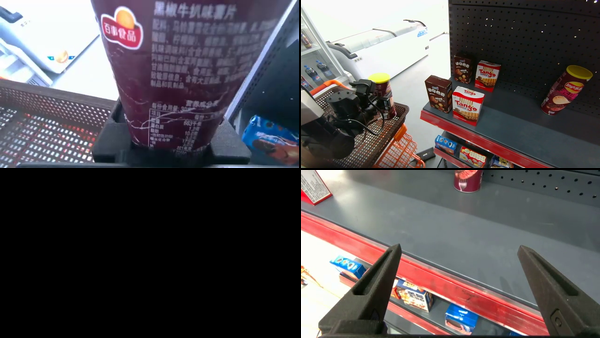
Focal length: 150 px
Need to know the nearer one: the point at 3,106 or the point at 35,37.
the point at 3,106

For the point at 43,101 and the point at 22,116, which is farther from the camera?
the point at 22,116

Tell me if the point at 84,125 is beyond 0.1 metres from the camera.
yes

